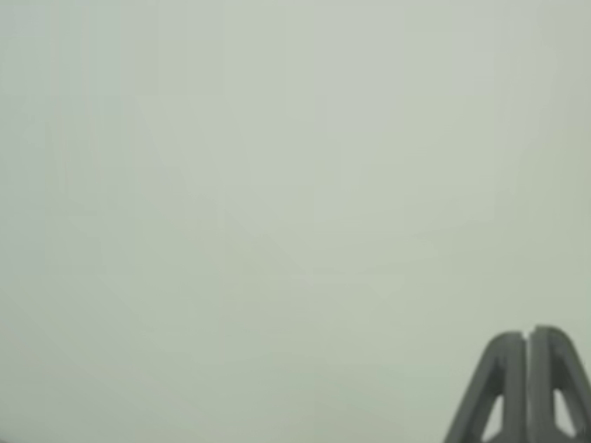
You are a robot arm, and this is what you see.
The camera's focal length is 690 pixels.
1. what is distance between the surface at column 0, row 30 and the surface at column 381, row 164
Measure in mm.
397 millimeters.
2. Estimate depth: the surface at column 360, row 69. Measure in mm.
800 millimeters.
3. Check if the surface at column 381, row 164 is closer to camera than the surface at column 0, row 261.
Yes.
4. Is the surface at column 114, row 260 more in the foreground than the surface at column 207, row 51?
No.
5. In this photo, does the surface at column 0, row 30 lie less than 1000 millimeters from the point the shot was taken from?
Yes.
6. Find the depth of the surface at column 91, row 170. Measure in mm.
906 millimeters.
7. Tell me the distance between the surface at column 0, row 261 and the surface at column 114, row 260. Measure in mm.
137 millimeters.
